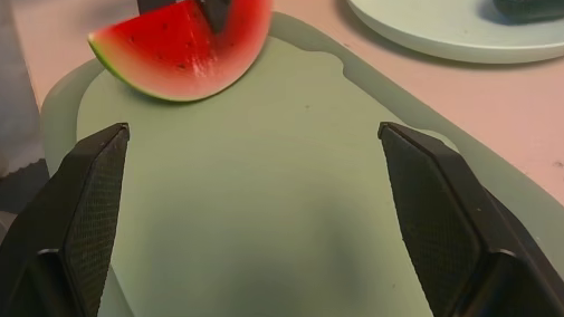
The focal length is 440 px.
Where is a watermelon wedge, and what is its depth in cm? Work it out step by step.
Position in the image: (164, 51)
Opposite edges: (178, 2), (212, 95)
Span in pixels = sqrt((212 - 178)**2 + (95 - 2)**2) = 99 px
Real span ~ 5.9 cm
Distance from the camera = focal length * real span / span in pixels = 440 * 5.9 / 99 = 26.2 cm
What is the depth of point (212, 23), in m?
0.264
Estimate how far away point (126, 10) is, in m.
0.384
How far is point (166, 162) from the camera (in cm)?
24.5
